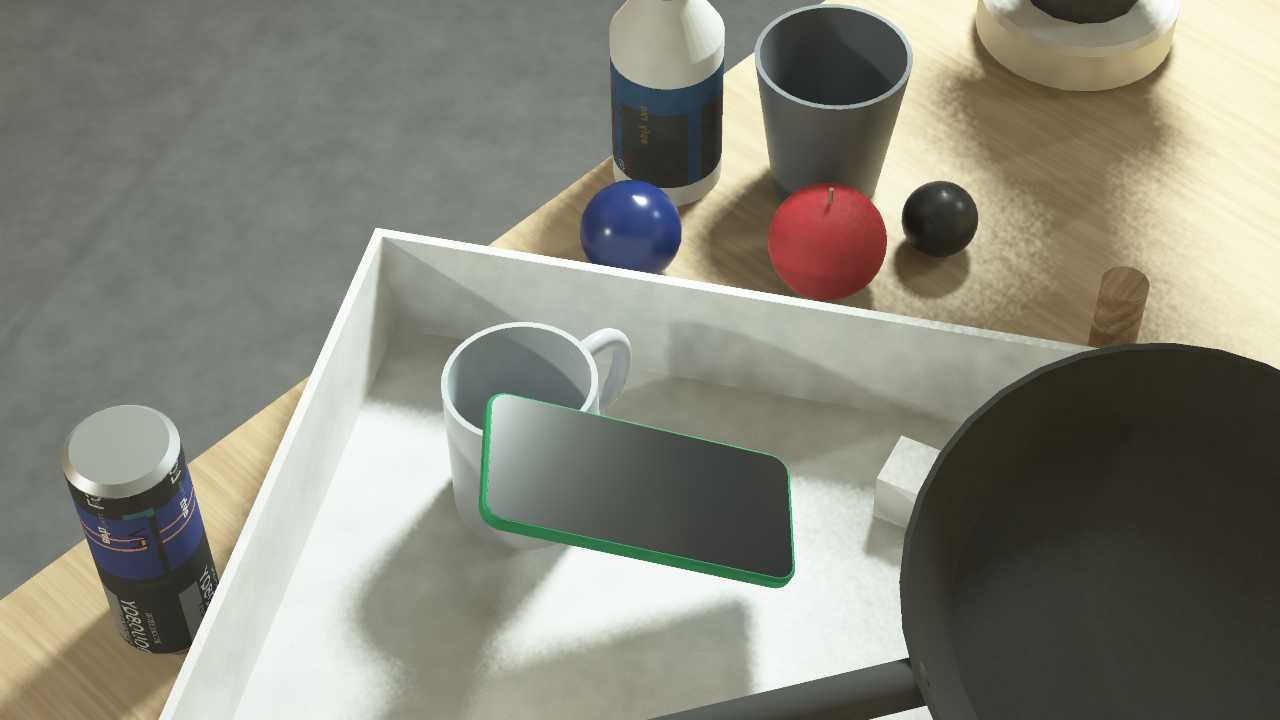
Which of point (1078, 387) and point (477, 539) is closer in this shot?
point (1078, 387)

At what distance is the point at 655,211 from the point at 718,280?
0.063 metres

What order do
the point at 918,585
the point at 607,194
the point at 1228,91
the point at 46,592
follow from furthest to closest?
the point at 1228,91
the point at 607,194
the point at 46,592
the point at 918,585

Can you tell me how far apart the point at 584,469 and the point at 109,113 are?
69.12 inches

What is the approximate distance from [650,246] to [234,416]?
121.5 centimetres

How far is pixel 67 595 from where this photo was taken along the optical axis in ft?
3.554

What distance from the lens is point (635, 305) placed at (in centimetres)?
113.3

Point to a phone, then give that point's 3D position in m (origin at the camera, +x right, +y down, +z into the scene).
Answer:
(635, 491), at (-0.002, 0.061, 1.014)

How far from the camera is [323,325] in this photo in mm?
2391

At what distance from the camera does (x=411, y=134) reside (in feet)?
8.494

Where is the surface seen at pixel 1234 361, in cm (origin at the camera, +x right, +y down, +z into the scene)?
(26.6, 0.1, 97.3)

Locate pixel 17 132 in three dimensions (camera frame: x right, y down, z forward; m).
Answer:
(-0.744, -0.272, 2.599)

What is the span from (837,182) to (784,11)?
5.067 feet

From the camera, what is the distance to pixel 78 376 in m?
2.347

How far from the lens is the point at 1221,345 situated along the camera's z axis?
1.183 metres

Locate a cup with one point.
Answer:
(830, 73)

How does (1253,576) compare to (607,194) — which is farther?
(607,194)

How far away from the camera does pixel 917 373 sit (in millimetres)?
1121

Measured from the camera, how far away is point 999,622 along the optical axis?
0.969 m
